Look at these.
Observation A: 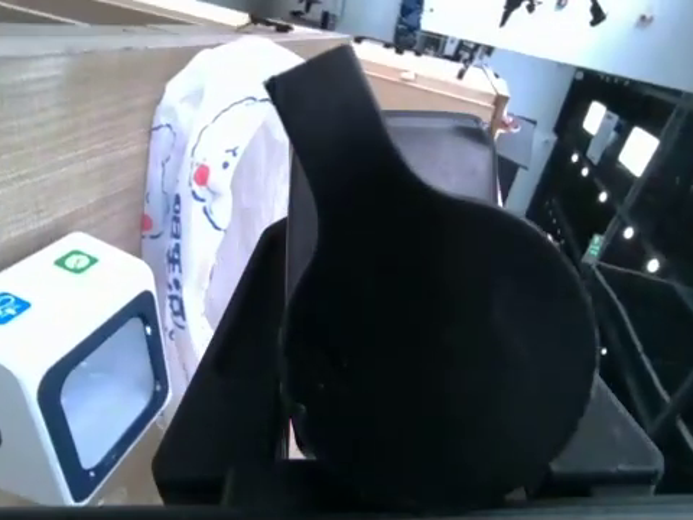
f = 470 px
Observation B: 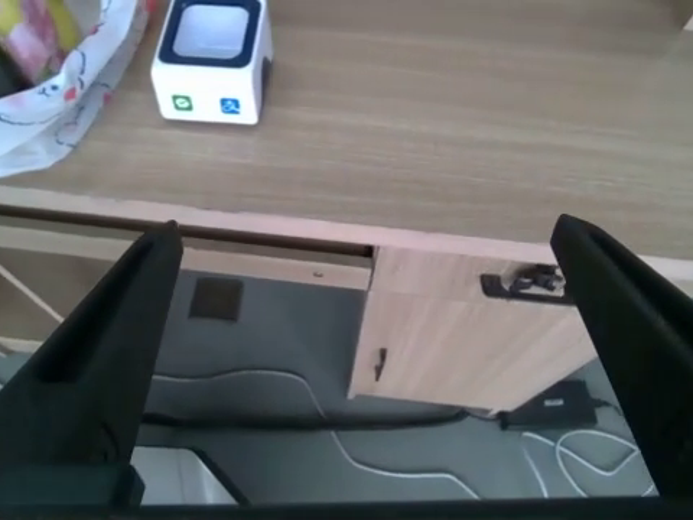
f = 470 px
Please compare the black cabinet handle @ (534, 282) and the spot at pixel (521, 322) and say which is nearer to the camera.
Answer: the black cabinet handle @ (534, 282)
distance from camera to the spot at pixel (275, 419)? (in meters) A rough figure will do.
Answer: 1.02 m
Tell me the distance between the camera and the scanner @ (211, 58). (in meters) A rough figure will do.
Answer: 0.42 m
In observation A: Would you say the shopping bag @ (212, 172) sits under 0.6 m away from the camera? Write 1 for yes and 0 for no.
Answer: 1
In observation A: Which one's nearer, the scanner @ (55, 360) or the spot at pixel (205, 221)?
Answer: the scanner @ (55, 360)
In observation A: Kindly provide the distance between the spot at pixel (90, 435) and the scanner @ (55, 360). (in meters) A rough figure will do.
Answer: 0.06 m
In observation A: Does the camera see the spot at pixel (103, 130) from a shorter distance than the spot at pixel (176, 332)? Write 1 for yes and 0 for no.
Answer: 1
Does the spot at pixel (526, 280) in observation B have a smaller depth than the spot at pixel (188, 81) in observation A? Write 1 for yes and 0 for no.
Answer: 0
